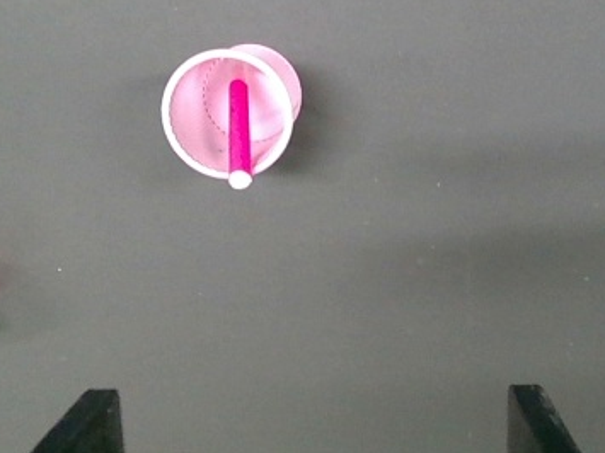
Q: Along the approach direction, how far must the gripper still advance to reach the pink cup, in centimeters?
A: 35.4 centimeters ahead.
Q: In the image from the wrist camera, what shift lines the gripper up on the pink cup, in centimeters?
A: Slide 11.6 centimeters to the left and 7.6 centimeters up.
Q: Using the camera on the wrist, should the hand be nudged up or down to point right at the pink marker at pixel column 239, row 89?
A: Shift up.
Q: How far across, left or right, is the pink marker at pixel column 239, row 89 from the jaws, in centimeters?
A: That's 8.1 centimeters to the left.
Q: How much distance separates the camera from the pink marker at pixel column 239, row 89, in centimeters?
A: 50.0 centimeters or so.
